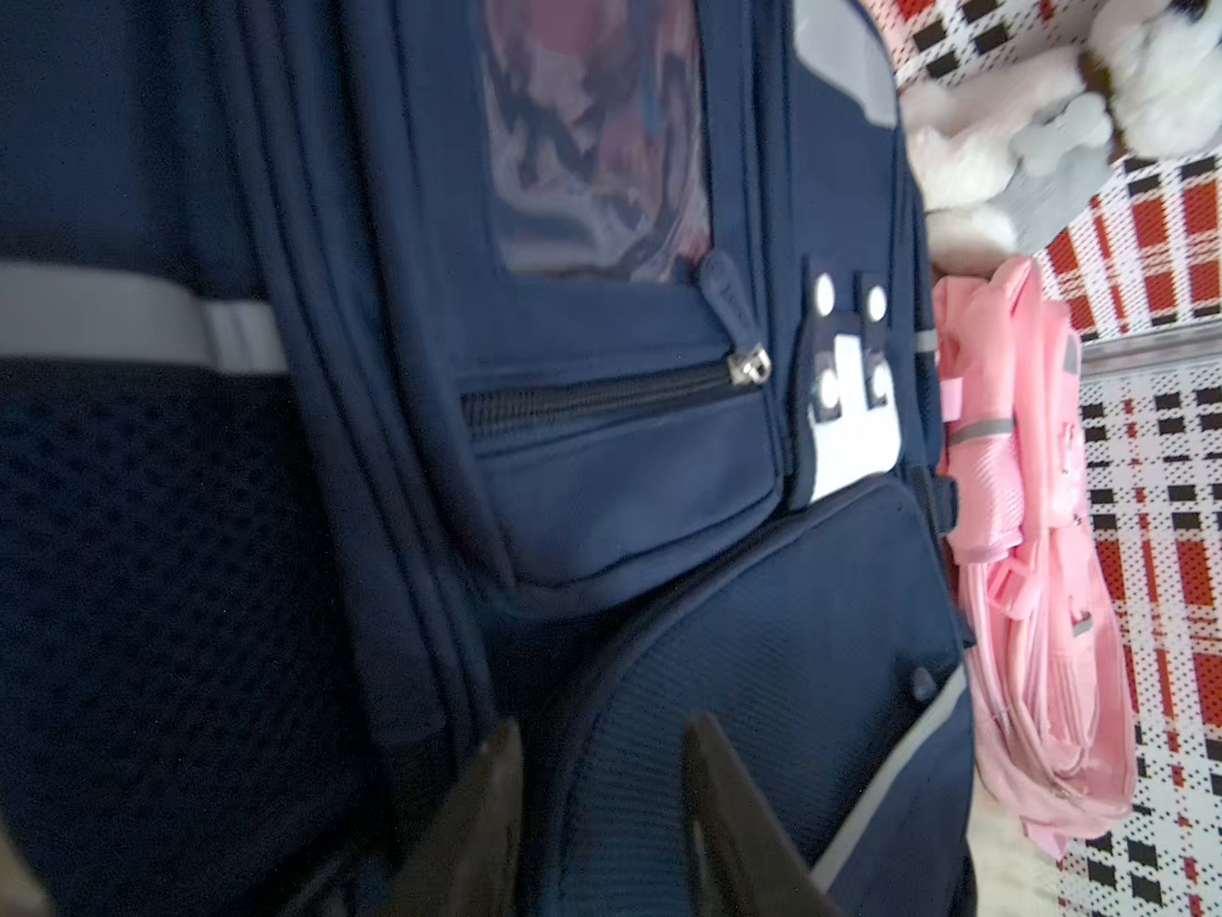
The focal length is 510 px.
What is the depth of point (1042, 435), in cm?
34.8
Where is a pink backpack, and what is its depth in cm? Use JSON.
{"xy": [1046, 663], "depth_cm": 35.8}
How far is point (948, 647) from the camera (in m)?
0.232
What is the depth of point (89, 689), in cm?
6.3
